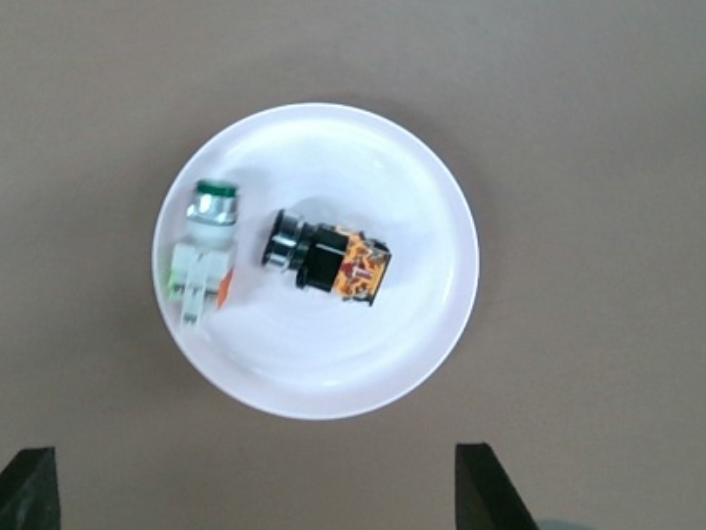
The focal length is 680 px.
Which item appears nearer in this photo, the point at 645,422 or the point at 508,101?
the point at 508,101

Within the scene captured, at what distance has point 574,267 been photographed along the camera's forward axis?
1.348 feet

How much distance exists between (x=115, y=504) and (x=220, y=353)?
0.432 feet

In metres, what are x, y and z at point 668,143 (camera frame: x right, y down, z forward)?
(0.180, -0.070, 0.394)

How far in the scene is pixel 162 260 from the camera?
38.5cm

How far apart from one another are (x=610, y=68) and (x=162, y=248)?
27.4cm

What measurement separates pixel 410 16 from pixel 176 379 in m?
0.259

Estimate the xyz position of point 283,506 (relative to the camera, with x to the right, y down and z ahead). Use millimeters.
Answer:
(-45, 155, 444)

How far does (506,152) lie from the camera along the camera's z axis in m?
0.393

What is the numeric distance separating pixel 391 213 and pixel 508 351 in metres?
0.112

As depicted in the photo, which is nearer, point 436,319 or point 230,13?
point 230,13

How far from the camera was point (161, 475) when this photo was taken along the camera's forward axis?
17.18 inches

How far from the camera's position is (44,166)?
15.18 inches

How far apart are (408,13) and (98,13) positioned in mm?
177

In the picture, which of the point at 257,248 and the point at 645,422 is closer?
the point at 257,248

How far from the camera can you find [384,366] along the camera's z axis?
0.416 metres

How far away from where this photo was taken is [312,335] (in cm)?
41.4

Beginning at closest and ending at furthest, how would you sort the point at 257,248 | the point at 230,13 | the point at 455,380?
the point at 230,13 < the point at 257,248 < the point at 455,380

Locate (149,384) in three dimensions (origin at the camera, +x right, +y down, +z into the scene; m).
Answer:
(-0.128, 0.075, 0.421)

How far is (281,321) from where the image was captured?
411mm

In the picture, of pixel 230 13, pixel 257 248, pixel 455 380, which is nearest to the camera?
pixel 230 13

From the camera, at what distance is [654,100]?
387 mm

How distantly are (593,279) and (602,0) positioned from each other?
0.160m
